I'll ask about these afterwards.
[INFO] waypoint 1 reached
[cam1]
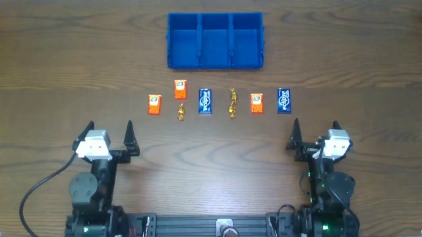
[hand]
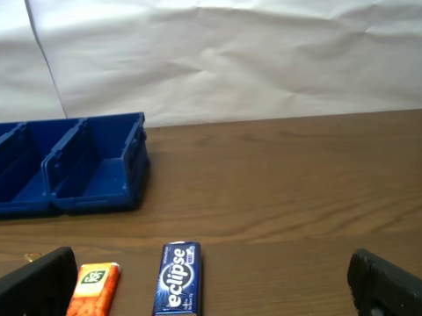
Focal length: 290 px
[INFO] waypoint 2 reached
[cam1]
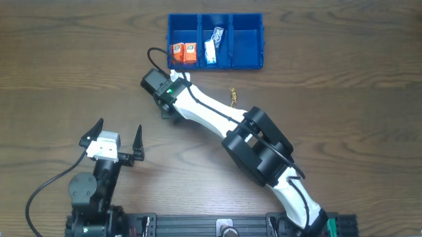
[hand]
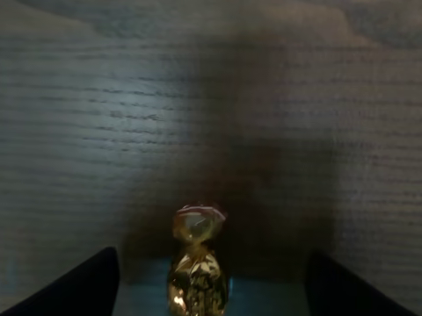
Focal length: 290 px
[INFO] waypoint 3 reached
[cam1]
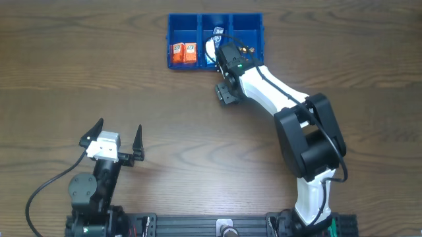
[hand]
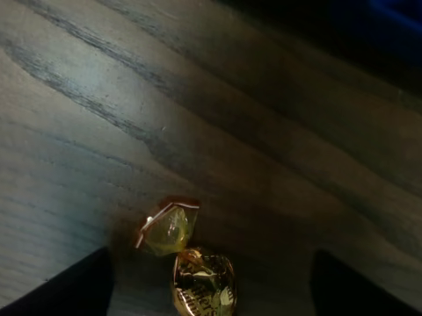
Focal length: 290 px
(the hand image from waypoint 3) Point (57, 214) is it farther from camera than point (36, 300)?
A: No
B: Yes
B
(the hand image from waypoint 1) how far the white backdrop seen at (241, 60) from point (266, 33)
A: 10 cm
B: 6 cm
B
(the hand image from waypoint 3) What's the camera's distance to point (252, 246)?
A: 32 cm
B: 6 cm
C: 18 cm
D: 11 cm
D
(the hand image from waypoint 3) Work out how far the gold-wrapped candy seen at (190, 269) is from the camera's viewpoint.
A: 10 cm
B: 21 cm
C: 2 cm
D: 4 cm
A
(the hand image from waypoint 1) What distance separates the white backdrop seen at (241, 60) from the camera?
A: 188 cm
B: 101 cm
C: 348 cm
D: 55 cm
D
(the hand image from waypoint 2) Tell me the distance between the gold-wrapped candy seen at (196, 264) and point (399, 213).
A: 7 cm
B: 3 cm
A
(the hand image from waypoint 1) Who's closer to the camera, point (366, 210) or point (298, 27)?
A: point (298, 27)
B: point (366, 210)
B
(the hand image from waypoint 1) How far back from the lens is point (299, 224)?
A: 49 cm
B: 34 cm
B
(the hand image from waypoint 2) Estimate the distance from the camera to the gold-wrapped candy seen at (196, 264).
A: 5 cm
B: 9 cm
B
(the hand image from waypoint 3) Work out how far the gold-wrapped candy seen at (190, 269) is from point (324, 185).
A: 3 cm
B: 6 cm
B
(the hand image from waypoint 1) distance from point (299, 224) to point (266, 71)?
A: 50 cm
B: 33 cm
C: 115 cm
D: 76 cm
B
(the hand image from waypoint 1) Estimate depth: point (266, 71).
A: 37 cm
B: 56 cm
B
